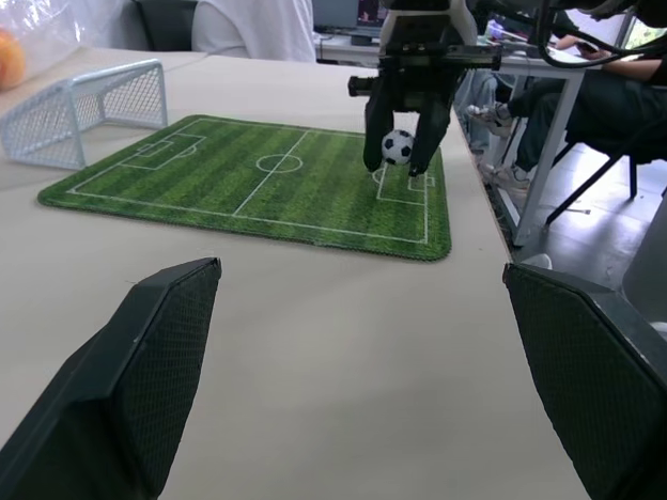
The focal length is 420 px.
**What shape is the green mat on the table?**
The mat is a rectangle with rounded corners.

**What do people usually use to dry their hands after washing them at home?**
A towel

**Say how far the spot at (335, 434) is from the field mat seen at (228, 173).**
20.6 cm

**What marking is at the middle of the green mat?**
A white circle with a white line running through it is at the middle of the mat.

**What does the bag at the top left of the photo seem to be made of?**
It seems to be made of clear plastic.

**camera to the spot at (324, 183) distance pls**
28.0 cm

